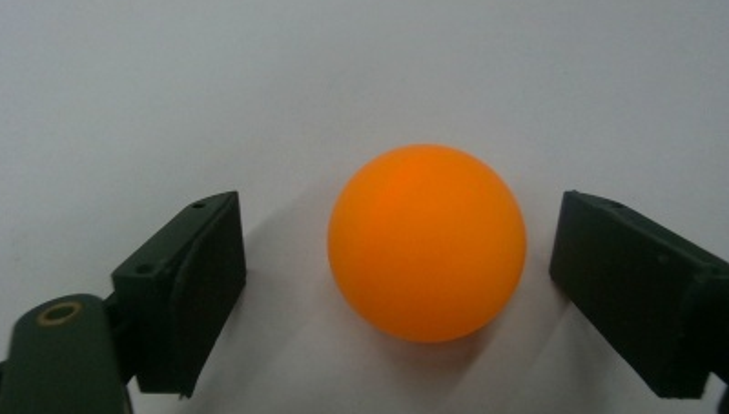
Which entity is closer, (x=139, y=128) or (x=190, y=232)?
(x=190, y=232)

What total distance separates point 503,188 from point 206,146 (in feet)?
0.287

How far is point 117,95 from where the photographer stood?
0.423 feet

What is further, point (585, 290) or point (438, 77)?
point (438, 77)

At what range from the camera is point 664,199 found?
0.363 ft

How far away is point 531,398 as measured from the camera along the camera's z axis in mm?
88

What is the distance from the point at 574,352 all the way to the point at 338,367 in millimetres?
55

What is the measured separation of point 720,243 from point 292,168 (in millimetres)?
117

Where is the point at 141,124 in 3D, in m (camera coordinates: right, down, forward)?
(-0.071, -0.026, 0.123)

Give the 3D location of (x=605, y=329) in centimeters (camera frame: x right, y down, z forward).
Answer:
(4.6, 2.3, 7.6)

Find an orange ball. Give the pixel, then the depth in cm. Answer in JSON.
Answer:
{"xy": [427, 241], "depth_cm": 6.9}

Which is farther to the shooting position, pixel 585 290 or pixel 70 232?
pixel 70 232

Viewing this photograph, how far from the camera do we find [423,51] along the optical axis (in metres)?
0.137

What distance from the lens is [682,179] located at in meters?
0.114

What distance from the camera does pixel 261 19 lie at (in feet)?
0.476

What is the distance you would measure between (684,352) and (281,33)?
0.141 metres

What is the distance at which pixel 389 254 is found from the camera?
7.0cm

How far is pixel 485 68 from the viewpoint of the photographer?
13.3 centimetres
